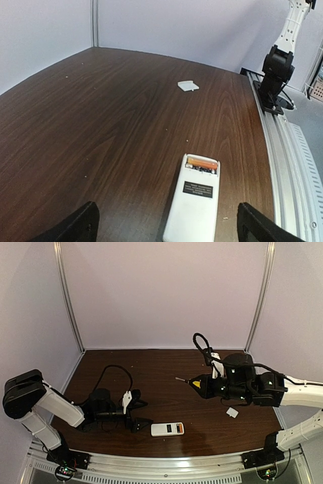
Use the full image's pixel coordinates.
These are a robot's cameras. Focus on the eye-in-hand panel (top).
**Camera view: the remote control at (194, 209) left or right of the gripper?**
right

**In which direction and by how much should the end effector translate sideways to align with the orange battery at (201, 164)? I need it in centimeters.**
4.8 centimeters right

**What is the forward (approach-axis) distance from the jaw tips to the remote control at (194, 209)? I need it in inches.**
2.2 inches

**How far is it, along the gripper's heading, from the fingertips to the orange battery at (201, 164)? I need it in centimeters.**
12.5 centimeters

